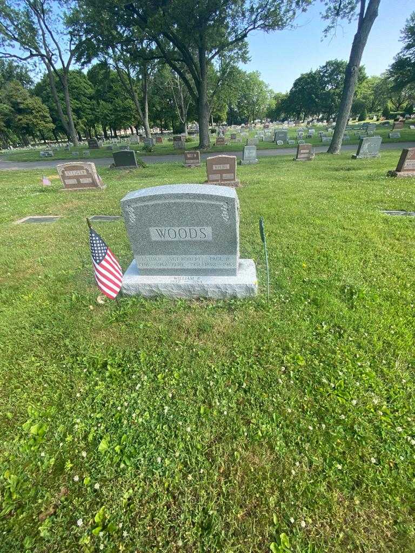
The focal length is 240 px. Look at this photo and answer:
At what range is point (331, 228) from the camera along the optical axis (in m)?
5.80

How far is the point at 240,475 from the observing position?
1903mm

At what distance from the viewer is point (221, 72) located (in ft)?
91.8

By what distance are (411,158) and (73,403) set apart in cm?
1279

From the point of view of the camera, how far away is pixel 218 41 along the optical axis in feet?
62.5

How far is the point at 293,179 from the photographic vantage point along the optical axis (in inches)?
424

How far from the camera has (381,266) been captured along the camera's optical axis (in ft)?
14.1

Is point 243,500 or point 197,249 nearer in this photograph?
point 243,500

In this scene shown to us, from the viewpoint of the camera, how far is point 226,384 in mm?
2592

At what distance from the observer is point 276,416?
228 centimetres

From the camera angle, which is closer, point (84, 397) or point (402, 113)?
point (84, 397)

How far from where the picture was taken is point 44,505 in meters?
1.82

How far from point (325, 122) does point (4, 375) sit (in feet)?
254

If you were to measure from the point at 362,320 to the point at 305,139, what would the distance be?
104 ft

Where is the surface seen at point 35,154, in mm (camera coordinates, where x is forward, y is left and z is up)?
(31281, 21977, 15629)

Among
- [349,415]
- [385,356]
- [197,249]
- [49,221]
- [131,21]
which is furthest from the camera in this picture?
[131,21]

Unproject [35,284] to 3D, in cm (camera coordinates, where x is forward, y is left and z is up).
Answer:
(447, 313, -14)

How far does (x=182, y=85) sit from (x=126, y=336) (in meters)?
45.8

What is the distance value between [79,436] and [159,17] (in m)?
23.3

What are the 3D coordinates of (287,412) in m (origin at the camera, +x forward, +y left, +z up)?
(2.29, -0.75, -1.28)

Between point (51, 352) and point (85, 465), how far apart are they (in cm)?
154

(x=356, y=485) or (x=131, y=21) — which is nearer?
(x=356, y=485)

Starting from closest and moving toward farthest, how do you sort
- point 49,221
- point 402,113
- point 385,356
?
point 385,356
point 49,221
point 402,113
